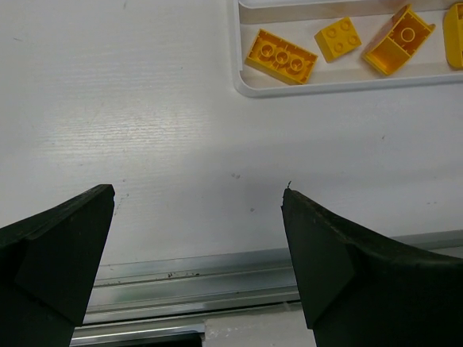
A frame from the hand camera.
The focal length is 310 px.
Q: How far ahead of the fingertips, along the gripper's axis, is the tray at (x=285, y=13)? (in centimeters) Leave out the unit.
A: 22.3
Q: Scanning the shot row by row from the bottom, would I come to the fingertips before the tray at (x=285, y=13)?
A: yes
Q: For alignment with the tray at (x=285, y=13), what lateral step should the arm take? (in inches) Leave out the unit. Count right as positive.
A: 3.1
